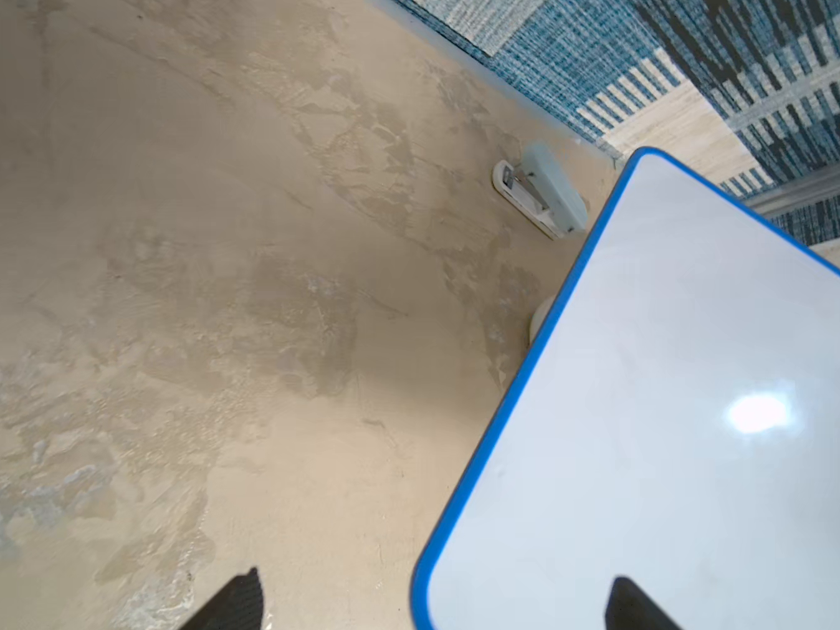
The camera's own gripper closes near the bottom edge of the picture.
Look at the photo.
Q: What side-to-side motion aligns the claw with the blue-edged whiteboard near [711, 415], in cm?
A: right: 12.0
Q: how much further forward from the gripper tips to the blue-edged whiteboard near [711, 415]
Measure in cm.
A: 9.1
